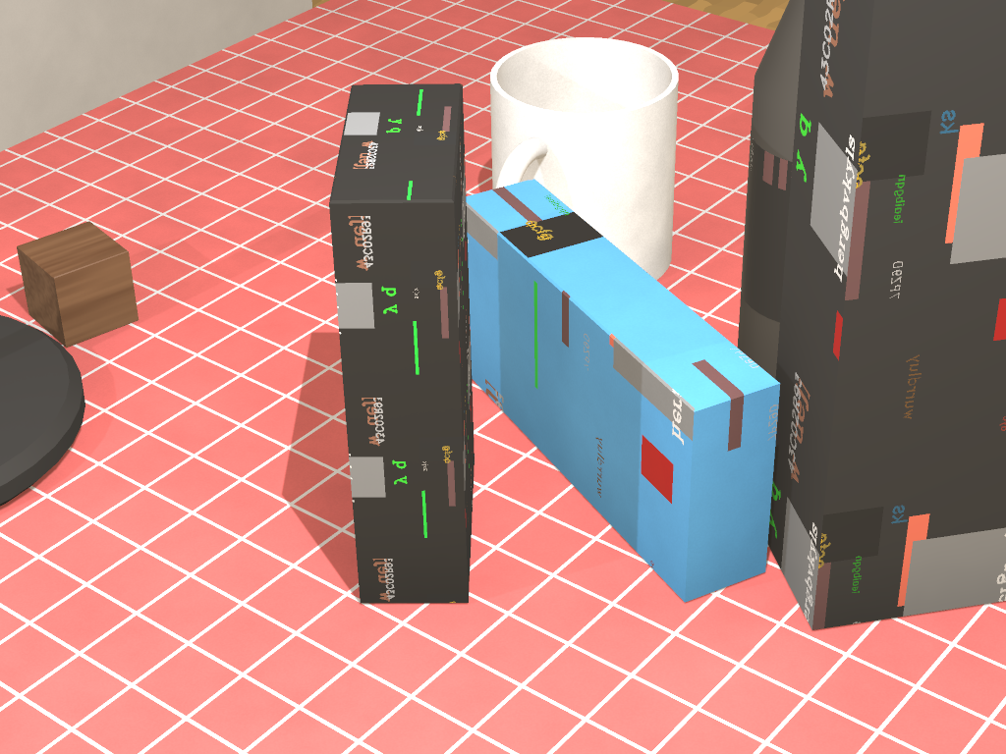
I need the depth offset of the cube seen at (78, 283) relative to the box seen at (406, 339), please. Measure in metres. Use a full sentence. With the box seen at (406, 339) set to zero depth, the cube seen at (78, 283) sits at 0.206 m.
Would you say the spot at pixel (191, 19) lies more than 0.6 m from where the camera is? Yes.
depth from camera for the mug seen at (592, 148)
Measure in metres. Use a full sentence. The camera is separated from the mug seen at (592, 148) by 0.830 m.
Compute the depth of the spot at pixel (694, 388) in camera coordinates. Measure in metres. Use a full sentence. The spot at pixel (694, 388) is at a depth of 0.653 m.
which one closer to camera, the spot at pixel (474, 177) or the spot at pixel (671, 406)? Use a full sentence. Between the spot at pixel (474, 177) and the spot at pixel (671, 406), the one that comes first in depth is the spot at pixel (671, 406).
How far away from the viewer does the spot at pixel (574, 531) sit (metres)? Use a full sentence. In this image, the depth of the spot at pixel (574, 531) is roughly 0.727 m.
